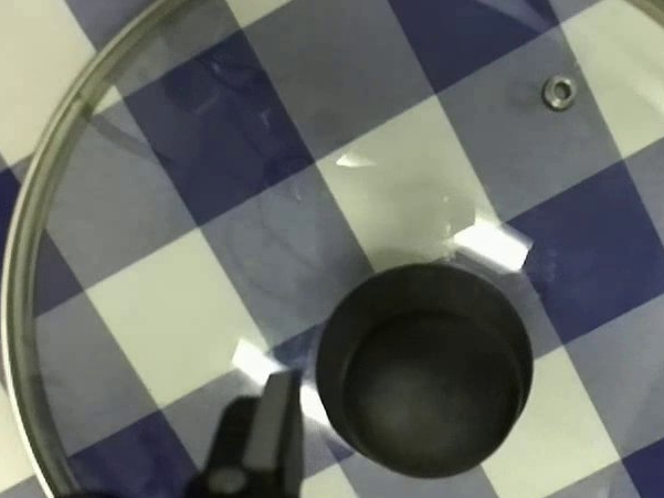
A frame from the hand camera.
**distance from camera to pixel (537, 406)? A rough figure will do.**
10in

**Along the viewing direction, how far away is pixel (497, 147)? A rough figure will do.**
9in

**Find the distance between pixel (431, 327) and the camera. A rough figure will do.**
8in

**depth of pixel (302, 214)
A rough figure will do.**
10in

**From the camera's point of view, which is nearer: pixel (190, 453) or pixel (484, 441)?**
pixel (484, 441)

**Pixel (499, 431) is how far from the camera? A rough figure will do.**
8in

